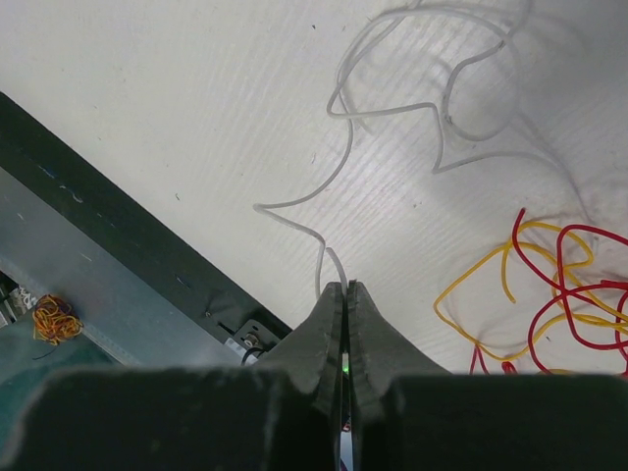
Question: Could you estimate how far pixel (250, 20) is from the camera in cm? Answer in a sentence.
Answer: That's 18.8 centimeters.

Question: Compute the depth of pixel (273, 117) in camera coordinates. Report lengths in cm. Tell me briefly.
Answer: 21.7 centimeters from the camera.

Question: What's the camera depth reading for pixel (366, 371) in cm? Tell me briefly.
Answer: Maybe 7.2 centimeters.

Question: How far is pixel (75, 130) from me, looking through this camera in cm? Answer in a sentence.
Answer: Its depth is about 32.9 centimeters.

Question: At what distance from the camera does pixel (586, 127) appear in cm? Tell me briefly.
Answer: Approximately 14.2 centimeters.

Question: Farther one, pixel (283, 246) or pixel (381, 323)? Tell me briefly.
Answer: Looks like pixel (283, 246).

